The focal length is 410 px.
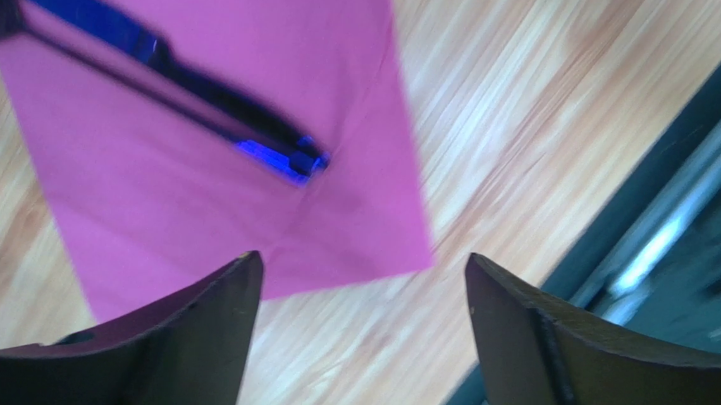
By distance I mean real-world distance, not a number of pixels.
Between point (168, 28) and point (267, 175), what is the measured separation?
0.289ft

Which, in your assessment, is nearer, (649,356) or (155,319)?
(649,356)

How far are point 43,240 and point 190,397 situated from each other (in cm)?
20.0

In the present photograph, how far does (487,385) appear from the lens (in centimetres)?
12.2

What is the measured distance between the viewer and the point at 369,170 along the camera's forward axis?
0.744ft

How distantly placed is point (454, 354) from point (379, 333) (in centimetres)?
5.0

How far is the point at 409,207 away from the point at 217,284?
0.14 metres

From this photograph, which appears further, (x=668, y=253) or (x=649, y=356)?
(x=668, y=253)

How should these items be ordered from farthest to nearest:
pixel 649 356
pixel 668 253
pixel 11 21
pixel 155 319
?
1. pixel 668 253
2. pixel 11 21
3. pixel 155 319
4. pixel 649 356

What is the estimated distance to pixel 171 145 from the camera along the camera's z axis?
8.67 inches

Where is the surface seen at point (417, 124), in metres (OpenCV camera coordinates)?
(0.031, -0.043, 0.224)

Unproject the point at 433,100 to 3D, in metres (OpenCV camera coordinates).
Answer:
(0.040, -0.055, 0.222)

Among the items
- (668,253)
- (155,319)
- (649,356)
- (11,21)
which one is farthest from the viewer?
(668,253)

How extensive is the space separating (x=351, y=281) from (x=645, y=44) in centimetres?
20.8

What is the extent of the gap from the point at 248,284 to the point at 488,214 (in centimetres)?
15.4

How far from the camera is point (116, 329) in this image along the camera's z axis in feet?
0.26

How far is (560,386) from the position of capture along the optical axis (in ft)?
0.25

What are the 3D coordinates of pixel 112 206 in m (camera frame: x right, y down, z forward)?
(-0.136, 0.003, 0.226)

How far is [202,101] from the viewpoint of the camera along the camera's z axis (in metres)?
0.22

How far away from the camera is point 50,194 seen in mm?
224

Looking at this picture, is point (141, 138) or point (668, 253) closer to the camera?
point (141, 138)

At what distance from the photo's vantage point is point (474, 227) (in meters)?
0.24

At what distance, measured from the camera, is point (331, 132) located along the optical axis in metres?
0.22
